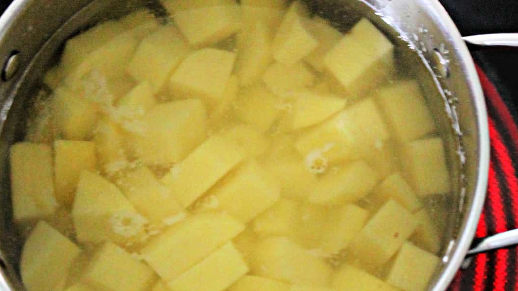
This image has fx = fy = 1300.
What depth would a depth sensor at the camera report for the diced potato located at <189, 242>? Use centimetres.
57.8 centimetres
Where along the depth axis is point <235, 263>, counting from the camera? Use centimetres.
57.1 centimetres
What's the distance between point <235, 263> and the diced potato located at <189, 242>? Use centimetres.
2.3 centimetres
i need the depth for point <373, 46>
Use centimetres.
63.0 centimetres
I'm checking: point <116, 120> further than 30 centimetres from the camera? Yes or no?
Yes
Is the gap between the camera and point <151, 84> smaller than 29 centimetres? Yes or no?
No
